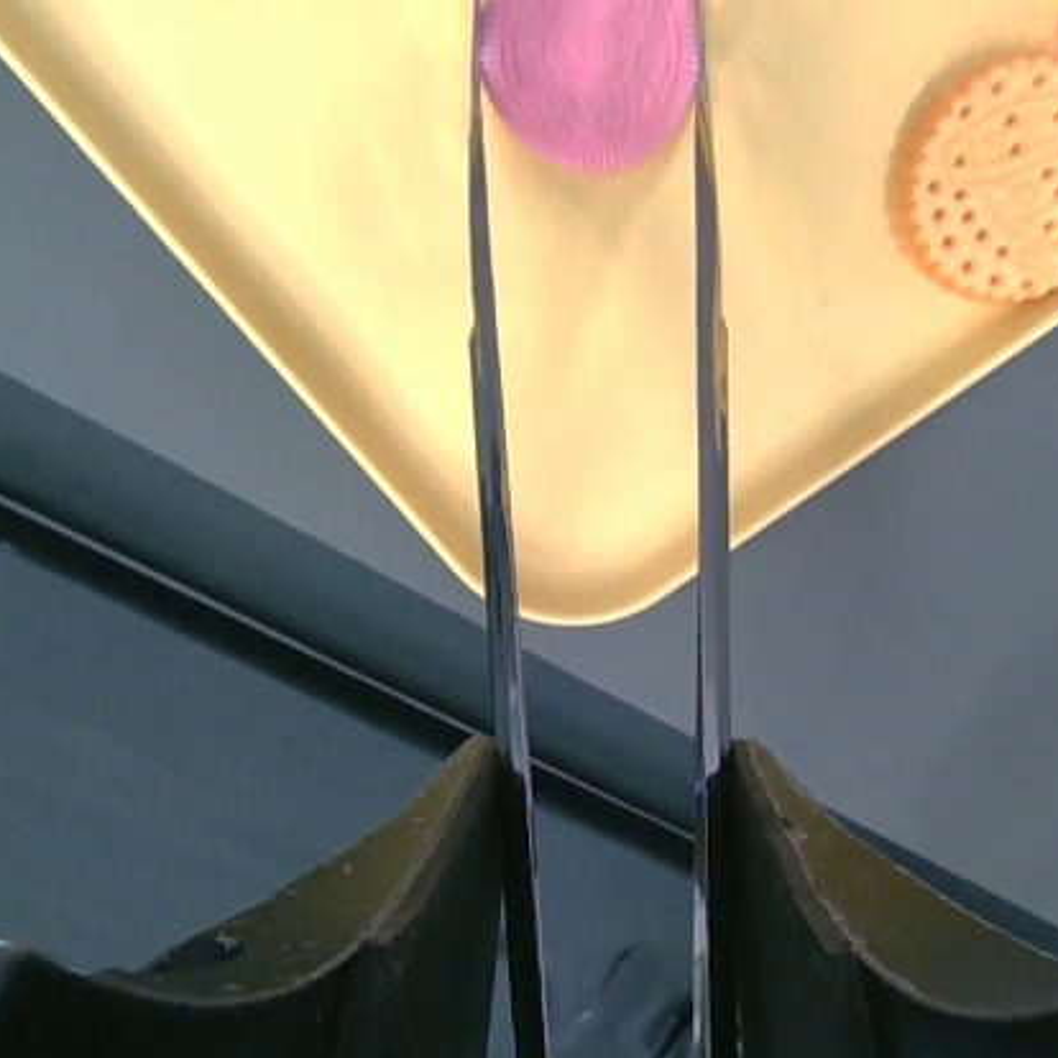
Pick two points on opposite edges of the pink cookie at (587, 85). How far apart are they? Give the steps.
Real size ≈ 4.2 cm
Edges: (486, 85), (693, 85)
Apparent size = 693 - 486 = 207 px
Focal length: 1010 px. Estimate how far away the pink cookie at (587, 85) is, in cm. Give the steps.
Distance from the camera = focal length · real size / apparent size = 1010 · 4.2 / 207 = 20.5 cm
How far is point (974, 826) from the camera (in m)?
0.291
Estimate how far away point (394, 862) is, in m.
0.095
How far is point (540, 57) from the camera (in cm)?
19.7
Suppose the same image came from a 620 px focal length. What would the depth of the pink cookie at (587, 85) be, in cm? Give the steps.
Distance from the camera = focal length · real size / apparent size = 620 · 4.2 / 207 = 12.6 cm
